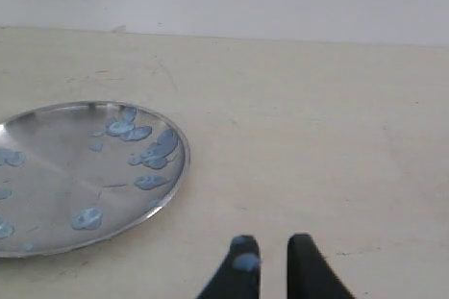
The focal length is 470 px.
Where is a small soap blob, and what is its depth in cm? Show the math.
Location: (88, 218)
Opposite edges: (72, 218), (101, 218)
Size in pixels = 101 − 72 = 29 px
True size ≈ 2.0 cm
Distance = focal length × true size / size in pixels = 470 × 2.0 / 29 = 32.4 cm
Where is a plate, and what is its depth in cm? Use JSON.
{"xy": [69, 175], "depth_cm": 38.6}
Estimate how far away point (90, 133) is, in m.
0.438
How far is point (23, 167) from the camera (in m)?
0.392
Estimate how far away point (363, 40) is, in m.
0.661
